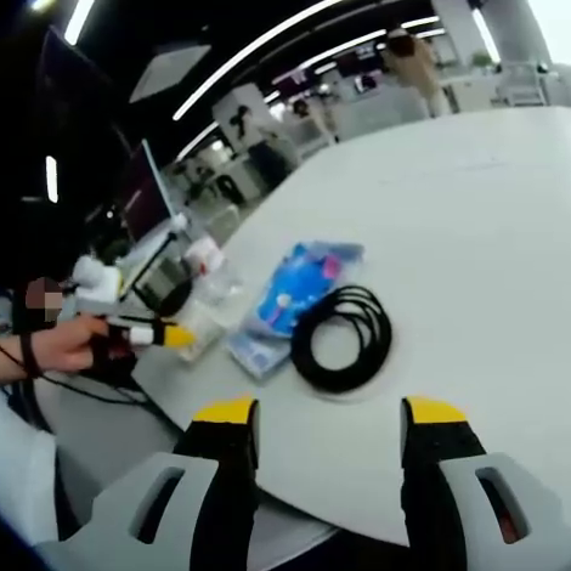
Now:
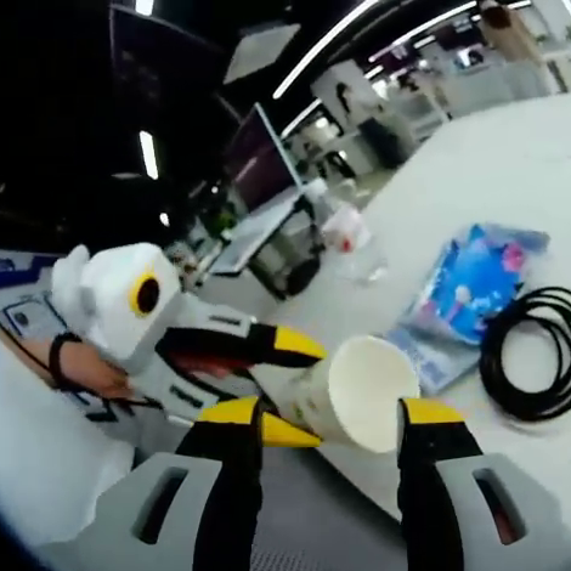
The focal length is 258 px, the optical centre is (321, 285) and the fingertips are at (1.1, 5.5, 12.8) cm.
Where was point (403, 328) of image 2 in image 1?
[243, 331]
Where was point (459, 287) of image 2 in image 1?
[280, 295]
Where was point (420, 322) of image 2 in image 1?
[251, 325]
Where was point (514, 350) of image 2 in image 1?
[324, 339]
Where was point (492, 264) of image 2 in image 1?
[313, 273]
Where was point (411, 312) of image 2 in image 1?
[248, 318]
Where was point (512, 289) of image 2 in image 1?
[322, 292]
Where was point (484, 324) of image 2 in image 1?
[297, 322]
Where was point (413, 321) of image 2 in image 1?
[246, 325]
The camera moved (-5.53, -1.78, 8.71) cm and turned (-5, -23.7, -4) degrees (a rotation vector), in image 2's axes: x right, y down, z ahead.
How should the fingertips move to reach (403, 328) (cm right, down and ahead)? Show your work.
Match in image 1: (243, 331)
Lens distortion: too large to triangulate
Depth by eye ≈ 27.5 cm
Right of the camera ≈ 9.2 cm
Down from the camera ≈ 4.8 cm
From the fingertips = (right, down, depth) - fingertips = (9.2, 4.8, 27.5) - (1.1, 5.5, 12.8) = (8.1, -0.7, 14.7) cm
Between the fingers? no
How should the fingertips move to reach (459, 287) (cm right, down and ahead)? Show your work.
Match in image 1: (280, 295)
Lens distortion: too large to triangulate
Depth by eye ≈ 23.5 cm
Right of the camera ≈ 14.0 cm
Down from the camera ≈ 0.1 cm
From the fingertips = (right, down, depth) - fingertips = (14.0, 0.1, 23.5) - (1.1, 5.5, 12.8) = (12.9, -5.4, 10.7) cm
Between the fingers? no
